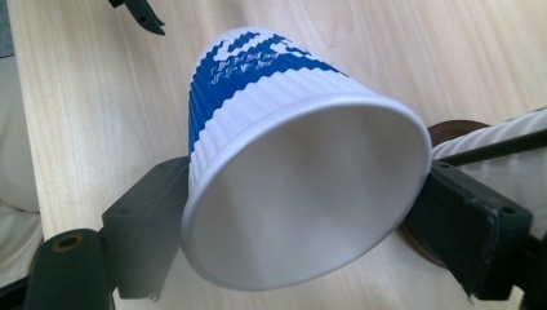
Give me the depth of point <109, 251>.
2.6 inches
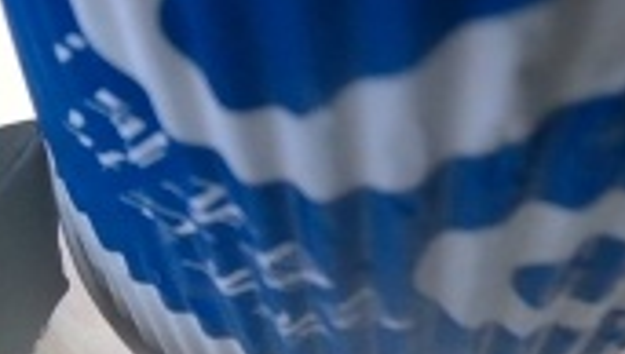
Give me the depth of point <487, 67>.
1.7 inches
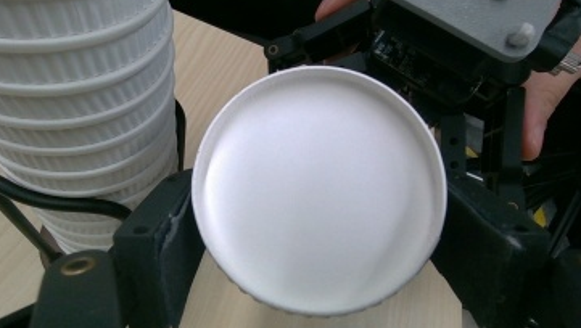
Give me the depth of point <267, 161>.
3.3 inches
